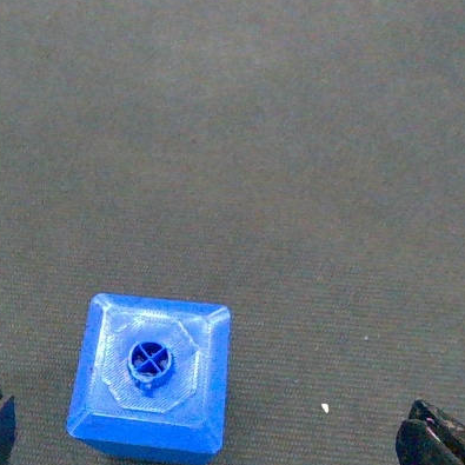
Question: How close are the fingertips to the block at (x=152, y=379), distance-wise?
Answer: The gap between the jaw tips and the block at (x=152, y=379) is about 3.6 centimetres.

